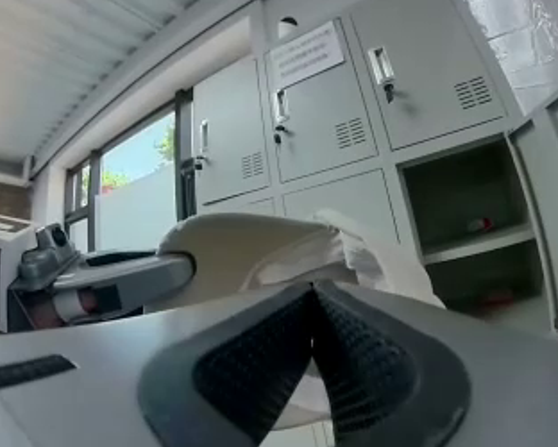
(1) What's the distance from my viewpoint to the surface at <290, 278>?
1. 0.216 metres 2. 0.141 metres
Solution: 1
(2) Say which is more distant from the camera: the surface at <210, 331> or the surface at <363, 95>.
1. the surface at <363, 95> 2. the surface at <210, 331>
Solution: 1
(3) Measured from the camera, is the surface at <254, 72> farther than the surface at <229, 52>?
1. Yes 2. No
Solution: 2
